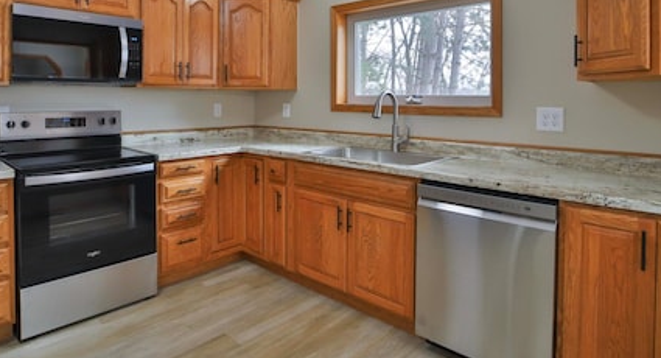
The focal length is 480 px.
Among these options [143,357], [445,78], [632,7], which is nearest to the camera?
[632,7]

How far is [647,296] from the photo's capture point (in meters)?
1.81

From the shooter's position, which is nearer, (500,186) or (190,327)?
(500,186)

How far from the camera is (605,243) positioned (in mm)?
1880

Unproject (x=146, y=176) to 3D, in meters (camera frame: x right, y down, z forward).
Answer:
(-1.10, -0.01, 2.78)

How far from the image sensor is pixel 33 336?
2.39 m

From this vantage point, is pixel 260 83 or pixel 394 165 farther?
pixel 260 83

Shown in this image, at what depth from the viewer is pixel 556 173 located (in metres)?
2.33

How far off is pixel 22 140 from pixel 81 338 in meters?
1.23

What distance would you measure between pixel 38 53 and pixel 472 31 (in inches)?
101

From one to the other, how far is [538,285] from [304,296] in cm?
145

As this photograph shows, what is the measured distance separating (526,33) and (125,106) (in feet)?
8.54

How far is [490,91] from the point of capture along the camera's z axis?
9.23ft

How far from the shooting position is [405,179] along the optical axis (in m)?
2.47

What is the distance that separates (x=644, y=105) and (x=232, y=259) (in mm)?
2665

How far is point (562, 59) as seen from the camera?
98.7 inches

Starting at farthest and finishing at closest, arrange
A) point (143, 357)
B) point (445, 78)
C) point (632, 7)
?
point (445, 78), point (143, 357), point (632, 7)

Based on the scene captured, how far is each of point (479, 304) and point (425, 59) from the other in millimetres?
1648

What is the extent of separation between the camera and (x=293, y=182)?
3.07 meters

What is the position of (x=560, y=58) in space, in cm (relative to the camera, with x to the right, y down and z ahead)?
(116, -62, 251)

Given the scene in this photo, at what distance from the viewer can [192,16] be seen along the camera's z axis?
10.7 feet

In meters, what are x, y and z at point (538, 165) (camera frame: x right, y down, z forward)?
(1.07, -0.07, 2.56)

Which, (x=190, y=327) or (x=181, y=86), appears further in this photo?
(x=181, y=86)
